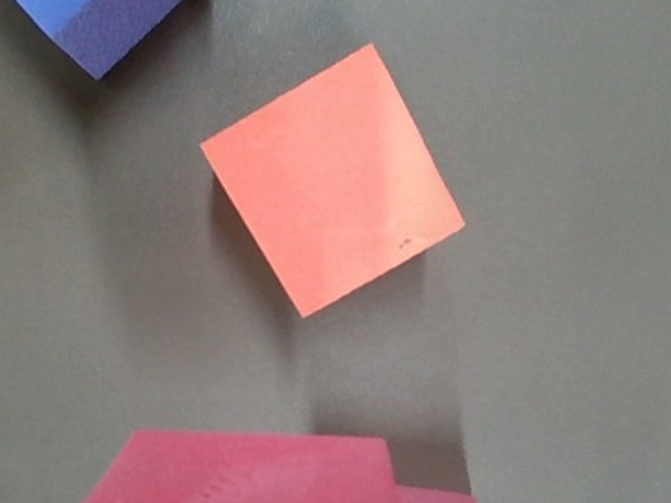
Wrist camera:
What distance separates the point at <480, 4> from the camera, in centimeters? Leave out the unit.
28.4
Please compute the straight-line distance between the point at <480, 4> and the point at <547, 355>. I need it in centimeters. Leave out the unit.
13.9
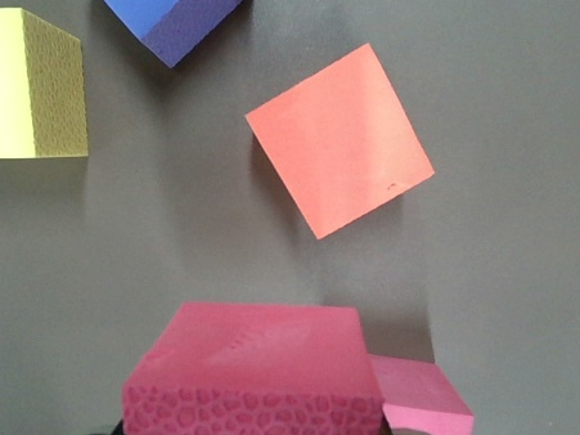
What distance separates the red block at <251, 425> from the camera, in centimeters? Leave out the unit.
11.1
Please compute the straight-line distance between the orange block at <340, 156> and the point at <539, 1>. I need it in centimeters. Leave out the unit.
15.0
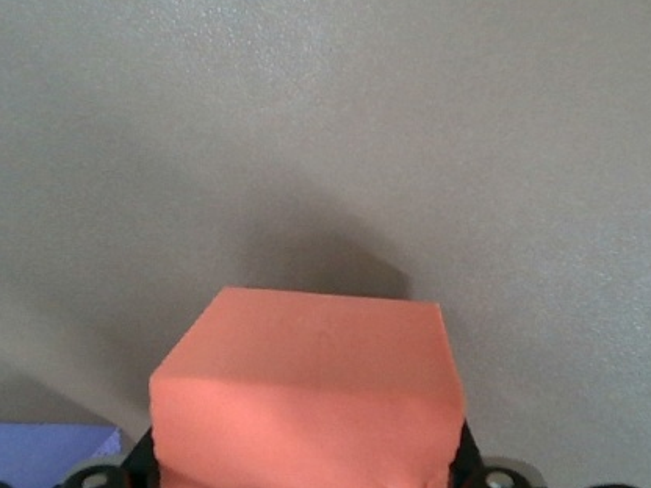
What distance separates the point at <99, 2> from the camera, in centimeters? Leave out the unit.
17.8
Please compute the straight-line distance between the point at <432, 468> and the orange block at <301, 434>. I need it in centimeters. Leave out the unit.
2.6
